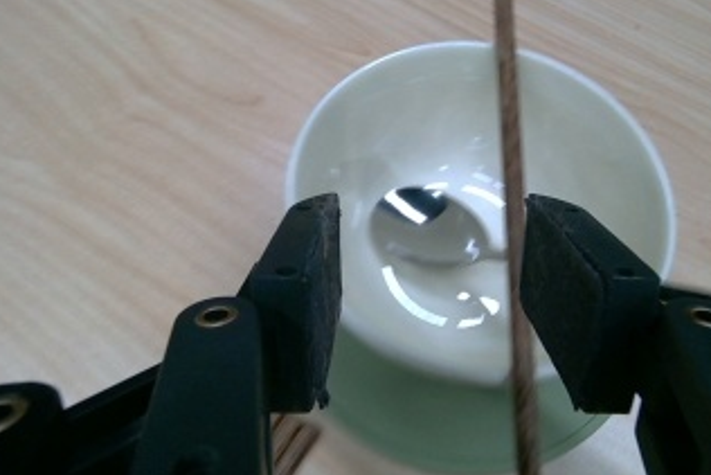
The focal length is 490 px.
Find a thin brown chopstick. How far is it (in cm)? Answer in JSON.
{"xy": [532, 460], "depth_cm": 17.7}
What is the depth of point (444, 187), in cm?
21.5
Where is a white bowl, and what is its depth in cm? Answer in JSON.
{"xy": [401, 129], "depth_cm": 20.2}
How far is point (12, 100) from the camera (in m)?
0.25
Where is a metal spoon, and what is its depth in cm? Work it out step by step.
Position in the image: (424, 228)
Opposite edges: (372, 226), (480, 226)
Size in the image = 480 - 372 = 108 px
Physical size ~ 4.4 cm
Distance from the camera = focal length * physical size / size in the image = 490 * 4.4 / 108 = 20.0 cm
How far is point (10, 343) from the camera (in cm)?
19.3
